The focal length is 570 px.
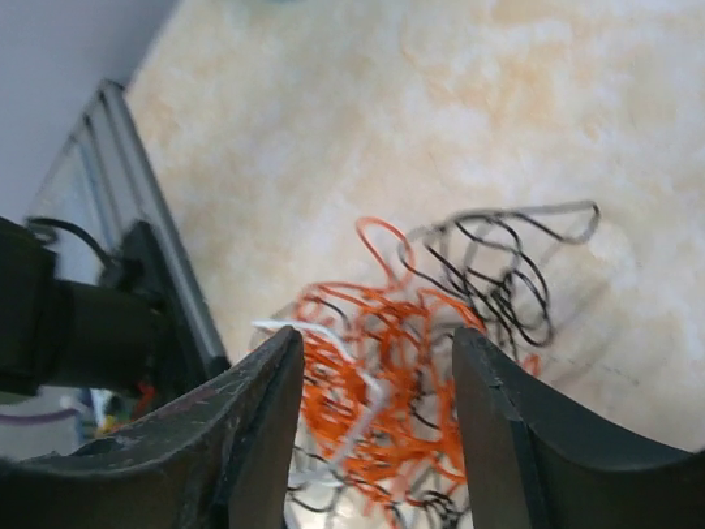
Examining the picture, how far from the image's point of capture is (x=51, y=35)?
1.708 feet

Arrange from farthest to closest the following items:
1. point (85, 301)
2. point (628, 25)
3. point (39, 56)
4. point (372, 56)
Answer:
1. point (39, 56)
2. point (85, 301)
3. point (372, 56)
4. point (628, 25)

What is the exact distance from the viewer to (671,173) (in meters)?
0.18

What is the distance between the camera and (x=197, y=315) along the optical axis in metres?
0.36

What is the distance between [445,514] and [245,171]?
240 millimetres

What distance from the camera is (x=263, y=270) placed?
329mm

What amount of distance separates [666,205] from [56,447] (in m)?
0.46

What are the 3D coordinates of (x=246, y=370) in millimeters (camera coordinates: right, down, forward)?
(-20, 21, 111)

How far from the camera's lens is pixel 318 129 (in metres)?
0.32

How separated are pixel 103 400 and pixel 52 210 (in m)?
0.25

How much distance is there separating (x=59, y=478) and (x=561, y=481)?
4.7 centimetres

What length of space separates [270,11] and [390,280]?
0.771ft

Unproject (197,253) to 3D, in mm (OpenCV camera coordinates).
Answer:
(-102, -7, 382)

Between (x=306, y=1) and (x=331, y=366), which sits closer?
(x=331, y=366)

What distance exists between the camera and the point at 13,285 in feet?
0.95

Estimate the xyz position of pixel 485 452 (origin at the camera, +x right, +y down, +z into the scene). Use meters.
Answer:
(0.024, 0.034, 0.101)

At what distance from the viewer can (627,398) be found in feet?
0.59

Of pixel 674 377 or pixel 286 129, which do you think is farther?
pixel 286 129

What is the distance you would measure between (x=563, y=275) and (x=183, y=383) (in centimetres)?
23.4

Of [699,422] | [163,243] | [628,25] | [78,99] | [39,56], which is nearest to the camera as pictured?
[699,422]

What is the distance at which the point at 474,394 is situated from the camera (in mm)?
113

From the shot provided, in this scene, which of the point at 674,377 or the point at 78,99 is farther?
the point at 78,99

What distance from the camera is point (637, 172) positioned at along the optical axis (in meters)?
0.19
